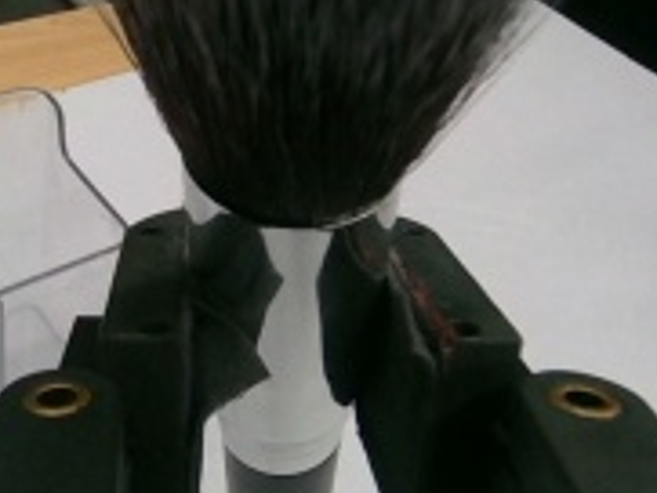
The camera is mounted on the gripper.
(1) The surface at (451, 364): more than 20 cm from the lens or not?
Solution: No
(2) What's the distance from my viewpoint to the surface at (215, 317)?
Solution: 8.4 cm.
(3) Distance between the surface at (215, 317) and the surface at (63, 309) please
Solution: Around 15.0 cm.
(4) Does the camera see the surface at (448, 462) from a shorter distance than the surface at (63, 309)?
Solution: Yes
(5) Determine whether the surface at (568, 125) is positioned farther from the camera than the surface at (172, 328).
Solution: Yes
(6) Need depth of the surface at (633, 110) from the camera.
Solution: Depth: 54.8 cm.
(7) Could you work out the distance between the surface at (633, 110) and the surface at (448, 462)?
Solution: I'd say 51.4 cm.
